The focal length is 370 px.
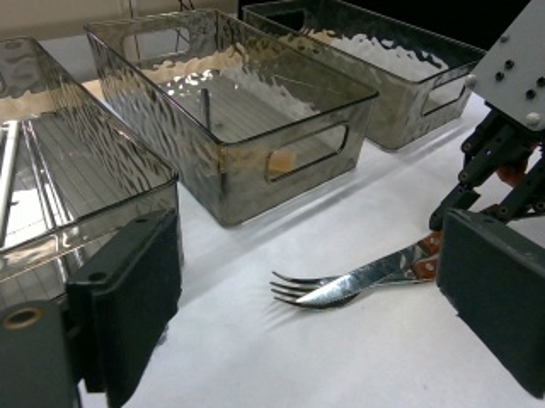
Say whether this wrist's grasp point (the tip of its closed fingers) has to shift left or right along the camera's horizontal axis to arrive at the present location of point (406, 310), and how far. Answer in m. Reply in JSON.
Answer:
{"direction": "right", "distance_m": 0.075}

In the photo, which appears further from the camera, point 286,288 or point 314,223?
point 314,223

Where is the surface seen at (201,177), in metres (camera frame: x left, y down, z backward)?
(0.052, -0.019, -0.274)

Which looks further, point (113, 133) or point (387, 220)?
point (387, 220)

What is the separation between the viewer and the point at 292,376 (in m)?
0.20

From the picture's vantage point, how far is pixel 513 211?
0.24 meters

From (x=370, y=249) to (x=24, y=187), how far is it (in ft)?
0.90

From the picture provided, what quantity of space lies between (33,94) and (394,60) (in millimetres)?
425

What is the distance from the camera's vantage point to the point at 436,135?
40.9cm

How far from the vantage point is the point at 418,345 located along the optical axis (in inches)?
8.65

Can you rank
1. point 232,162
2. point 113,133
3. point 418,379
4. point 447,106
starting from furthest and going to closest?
point 447,106 → point 113,133 → point 232,162 → point 418,379

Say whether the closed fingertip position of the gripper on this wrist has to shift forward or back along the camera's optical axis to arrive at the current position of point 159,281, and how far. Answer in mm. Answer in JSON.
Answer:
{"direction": "back", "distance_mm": 29}

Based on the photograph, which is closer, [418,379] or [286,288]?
[418,379]

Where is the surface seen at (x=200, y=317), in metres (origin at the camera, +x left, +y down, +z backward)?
(0.044, 0.069, -0.225)

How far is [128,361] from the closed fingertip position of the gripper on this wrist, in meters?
0.06

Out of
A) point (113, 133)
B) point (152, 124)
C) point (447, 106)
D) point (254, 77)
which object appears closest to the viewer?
point (113, 133)

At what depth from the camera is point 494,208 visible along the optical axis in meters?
0.25

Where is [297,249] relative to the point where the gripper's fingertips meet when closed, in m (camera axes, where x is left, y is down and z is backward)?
(-0.006, 0.025, -0.158)

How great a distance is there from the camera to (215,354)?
208 mm

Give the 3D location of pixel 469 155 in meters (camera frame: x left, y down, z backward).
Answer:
(-0.147, -0.036, -0.271)

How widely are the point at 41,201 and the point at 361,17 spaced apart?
45.3cm

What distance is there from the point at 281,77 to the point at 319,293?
24.6 cm

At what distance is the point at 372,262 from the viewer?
262 millimetres

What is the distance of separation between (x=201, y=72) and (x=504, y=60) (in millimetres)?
365

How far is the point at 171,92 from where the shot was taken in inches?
17.11

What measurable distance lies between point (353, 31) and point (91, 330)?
0.55 meters

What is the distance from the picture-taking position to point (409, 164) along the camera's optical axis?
36.4 centimetres
